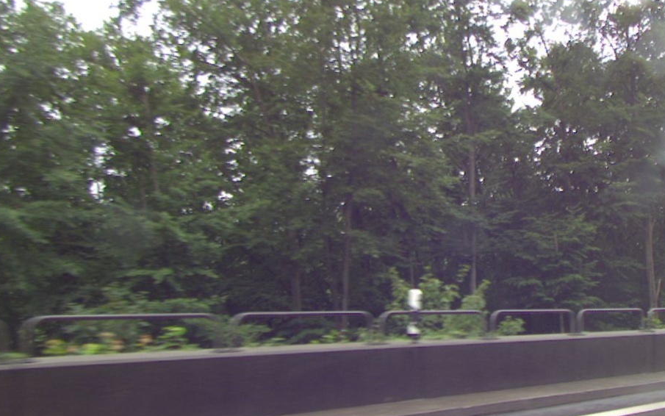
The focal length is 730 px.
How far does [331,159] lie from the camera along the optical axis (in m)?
23.4

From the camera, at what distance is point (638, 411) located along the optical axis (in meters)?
8.52

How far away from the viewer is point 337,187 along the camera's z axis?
24810 mm

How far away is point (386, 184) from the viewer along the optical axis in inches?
961

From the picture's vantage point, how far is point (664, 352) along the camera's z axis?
40.1 ft

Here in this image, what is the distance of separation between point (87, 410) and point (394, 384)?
3.59m

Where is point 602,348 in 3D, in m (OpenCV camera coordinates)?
(4.38, 2.17, 11.25)

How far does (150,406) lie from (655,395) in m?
7.11

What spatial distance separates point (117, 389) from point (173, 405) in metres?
0.57

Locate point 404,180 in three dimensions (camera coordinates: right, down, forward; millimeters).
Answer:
(2421, -862, 24356)

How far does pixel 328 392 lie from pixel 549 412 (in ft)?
9.30

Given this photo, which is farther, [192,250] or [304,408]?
[192,250]

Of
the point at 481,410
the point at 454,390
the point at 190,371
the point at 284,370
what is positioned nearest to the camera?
the point at 190,371

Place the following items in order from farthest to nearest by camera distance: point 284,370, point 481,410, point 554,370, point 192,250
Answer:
point 192,250 > point 554,370 > point 481,410 > point 284,370

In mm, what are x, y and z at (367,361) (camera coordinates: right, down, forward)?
(419, 1790, 8723)

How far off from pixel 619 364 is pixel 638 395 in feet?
4.64

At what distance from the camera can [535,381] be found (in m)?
10.3

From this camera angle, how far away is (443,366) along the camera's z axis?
9360 millimetres

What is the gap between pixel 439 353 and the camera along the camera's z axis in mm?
9356

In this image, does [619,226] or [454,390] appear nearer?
[454,390]

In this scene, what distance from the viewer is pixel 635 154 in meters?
36.1

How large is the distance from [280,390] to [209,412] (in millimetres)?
831
